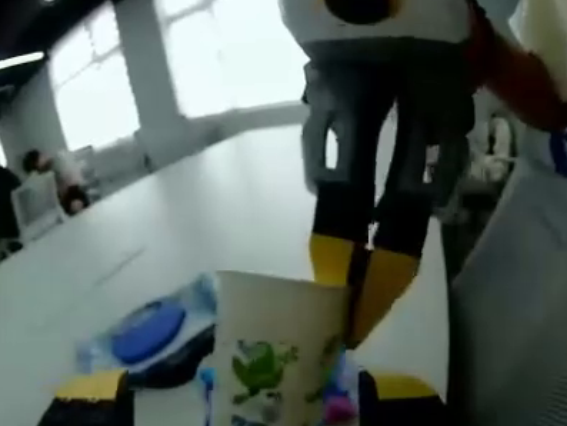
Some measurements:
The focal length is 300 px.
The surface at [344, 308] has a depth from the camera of 114 mm.
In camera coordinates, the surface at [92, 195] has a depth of 2267 mm.
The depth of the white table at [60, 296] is 442 mm.
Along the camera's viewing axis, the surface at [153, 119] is 2884 mm out.
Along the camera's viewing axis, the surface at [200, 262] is 496 mm out.
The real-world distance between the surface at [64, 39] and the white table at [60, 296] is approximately 4323 mm.
